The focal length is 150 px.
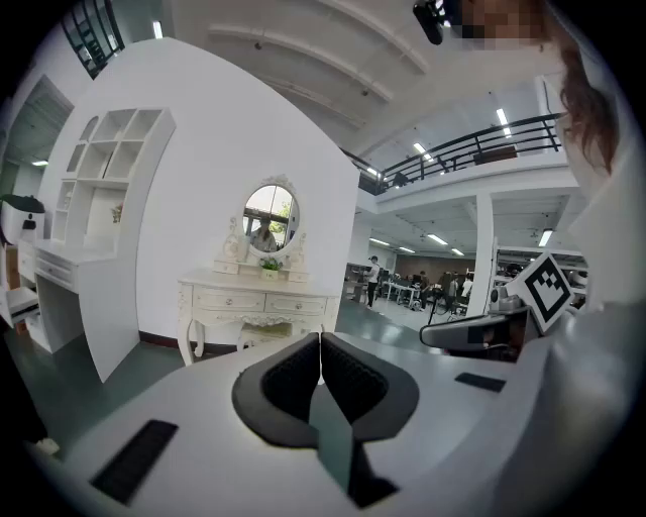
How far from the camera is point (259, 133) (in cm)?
106.5

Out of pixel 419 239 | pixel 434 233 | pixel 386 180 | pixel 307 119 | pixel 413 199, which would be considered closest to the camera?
pixel 307 119

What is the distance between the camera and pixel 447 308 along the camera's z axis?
409.4 cm

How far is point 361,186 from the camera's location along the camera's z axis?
3.801 meters

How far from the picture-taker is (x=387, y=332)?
2788 mm

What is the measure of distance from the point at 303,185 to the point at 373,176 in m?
3.620

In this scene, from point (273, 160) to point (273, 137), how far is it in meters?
0.237

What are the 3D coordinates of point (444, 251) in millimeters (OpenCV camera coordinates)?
(5045, -312, 5179)

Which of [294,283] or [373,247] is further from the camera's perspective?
[373,247]

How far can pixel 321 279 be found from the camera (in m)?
1.418

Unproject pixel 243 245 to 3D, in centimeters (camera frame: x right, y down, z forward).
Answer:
(-53.6, -9.7, 100.5)

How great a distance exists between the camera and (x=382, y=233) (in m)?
5.128

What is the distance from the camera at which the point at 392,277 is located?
5.719 meters

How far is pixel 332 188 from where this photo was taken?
4.655 feet

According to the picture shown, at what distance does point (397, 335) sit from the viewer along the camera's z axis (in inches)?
105.68

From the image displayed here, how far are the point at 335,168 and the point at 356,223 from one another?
313.6 cm

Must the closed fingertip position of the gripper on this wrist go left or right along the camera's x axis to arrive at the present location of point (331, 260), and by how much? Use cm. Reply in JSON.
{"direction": "right", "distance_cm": 10.2}

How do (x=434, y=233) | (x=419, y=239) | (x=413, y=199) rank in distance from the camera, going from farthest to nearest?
(x=419, y=239)
(x=434, y=233)
(x=413, y=199)

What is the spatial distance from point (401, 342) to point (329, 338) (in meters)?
3.085

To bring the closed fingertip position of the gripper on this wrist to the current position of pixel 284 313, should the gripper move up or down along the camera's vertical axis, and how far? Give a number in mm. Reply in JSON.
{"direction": "down", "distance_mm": 272}

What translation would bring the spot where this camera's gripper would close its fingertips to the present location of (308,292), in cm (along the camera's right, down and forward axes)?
(-8.2, 15.3, 83.3)

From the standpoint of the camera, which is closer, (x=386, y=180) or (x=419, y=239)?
(x=386, y=180)

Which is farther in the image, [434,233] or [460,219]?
[434,233]

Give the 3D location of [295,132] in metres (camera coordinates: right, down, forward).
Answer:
(-0.237, -1.216, 1.203)

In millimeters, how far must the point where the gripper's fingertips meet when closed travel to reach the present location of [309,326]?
922

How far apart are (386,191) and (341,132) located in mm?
2772

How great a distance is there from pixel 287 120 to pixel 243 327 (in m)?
1.840
